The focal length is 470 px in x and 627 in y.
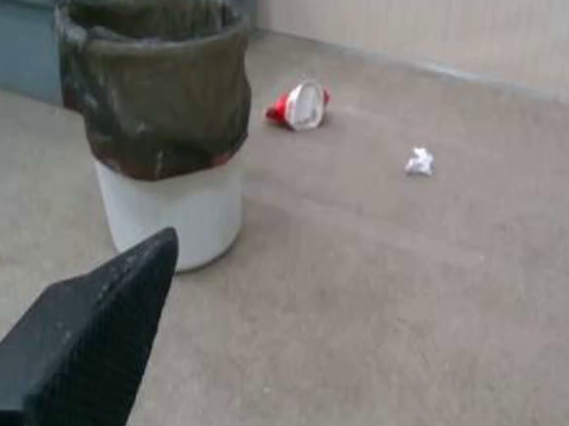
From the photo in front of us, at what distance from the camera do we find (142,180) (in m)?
0.648

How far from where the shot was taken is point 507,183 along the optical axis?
0.901 metres

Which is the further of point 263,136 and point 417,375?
point 263,136

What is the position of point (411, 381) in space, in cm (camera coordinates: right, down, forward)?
(14.6, 14.6, 52.3)

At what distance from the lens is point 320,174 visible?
926 mm

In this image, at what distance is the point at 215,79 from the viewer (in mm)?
627

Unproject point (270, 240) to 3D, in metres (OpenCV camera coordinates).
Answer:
(-0.020, 0.033, 0.750)

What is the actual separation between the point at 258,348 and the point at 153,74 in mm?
276

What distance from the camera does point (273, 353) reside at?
560 millimetres

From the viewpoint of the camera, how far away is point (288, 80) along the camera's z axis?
1341mm

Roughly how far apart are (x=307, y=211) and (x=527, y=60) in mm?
953

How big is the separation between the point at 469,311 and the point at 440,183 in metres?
0.327

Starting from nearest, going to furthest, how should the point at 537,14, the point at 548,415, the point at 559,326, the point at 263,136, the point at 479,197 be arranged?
1. the point at 548,415
2. the point at 559,326
3. the point at 479,197
4. the point at 263,136
5. the point at 537,14

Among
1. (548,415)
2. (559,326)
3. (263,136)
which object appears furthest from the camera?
(263,136)

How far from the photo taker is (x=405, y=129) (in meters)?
1.114

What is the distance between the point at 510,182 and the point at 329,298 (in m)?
0.501

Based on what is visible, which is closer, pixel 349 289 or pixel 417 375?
pixel 417 375

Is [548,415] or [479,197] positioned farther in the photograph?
[479,197]

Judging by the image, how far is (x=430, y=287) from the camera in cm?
65.7

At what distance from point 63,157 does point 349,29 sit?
38.95 inches

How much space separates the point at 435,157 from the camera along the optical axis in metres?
0.993

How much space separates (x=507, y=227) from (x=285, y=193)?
0.397 m

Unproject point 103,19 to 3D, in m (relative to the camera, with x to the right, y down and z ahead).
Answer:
(-0.258, -0.209, 0.720)
